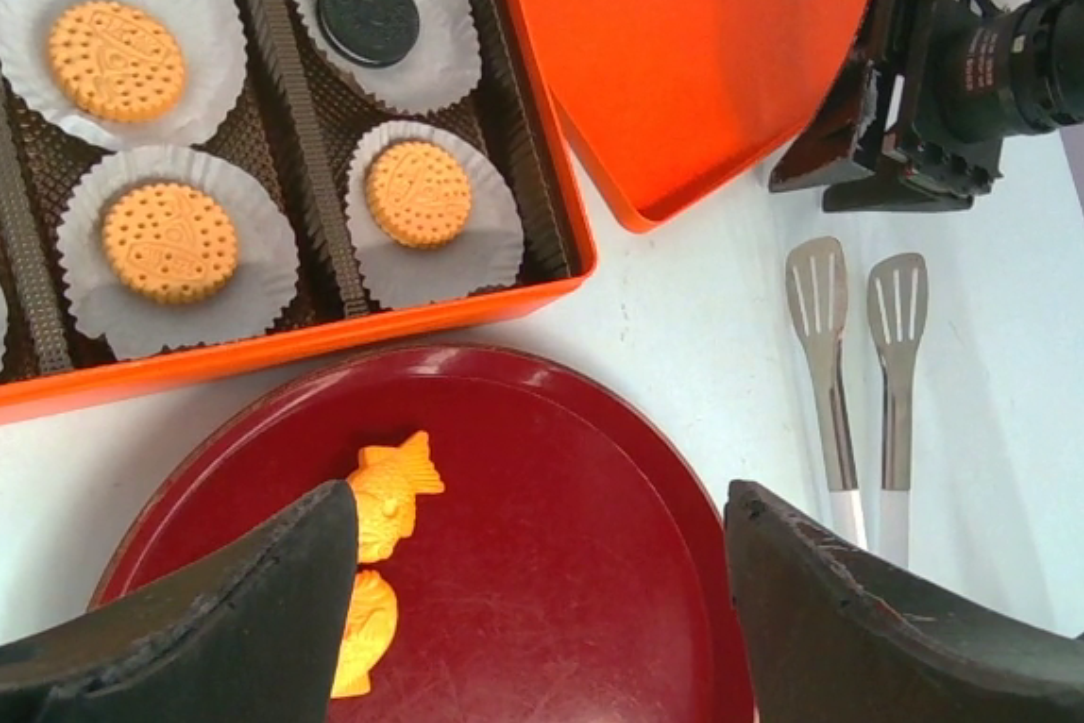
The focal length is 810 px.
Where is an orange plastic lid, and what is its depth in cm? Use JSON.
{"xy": [692, 38], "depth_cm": 48.1}
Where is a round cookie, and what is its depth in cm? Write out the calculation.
Position in the image: (418, 185)
Edges: (418, 142), (418, 248)
Size in the image = 248 − 142 = 106 px
True size ≈ 4.9 cm
Depth = focal length × true size / size in the image = 810 × 4.9 / 106 = 37.4 cm
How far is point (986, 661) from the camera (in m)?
0.068
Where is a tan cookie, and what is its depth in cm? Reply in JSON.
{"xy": [118, 63], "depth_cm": 31.3}
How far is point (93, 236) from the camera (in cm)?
30.4
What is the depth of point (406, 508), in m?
0.342
